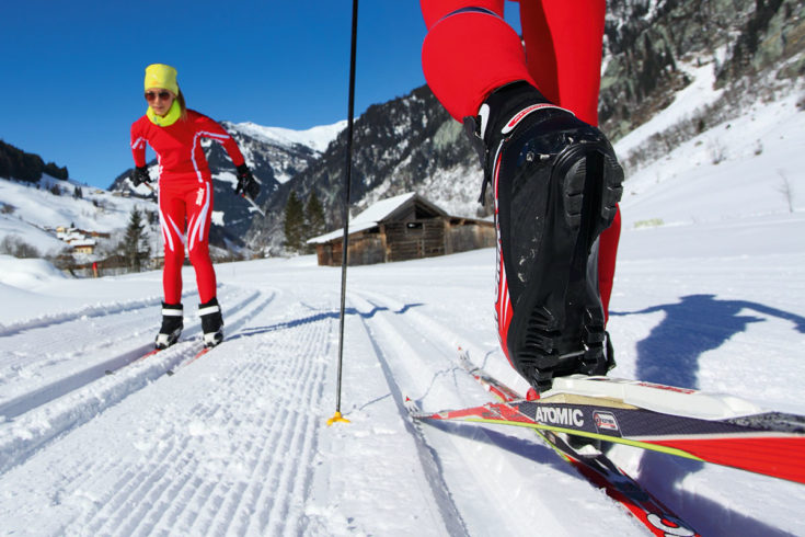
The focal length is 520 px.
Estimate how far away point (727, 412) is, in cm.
189.8
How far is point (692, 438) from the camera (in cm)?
191.4
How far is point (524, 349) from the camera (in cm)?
205.9
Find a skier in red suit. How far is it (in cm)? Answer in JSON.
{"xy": [184, 195], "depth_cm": 314.9}
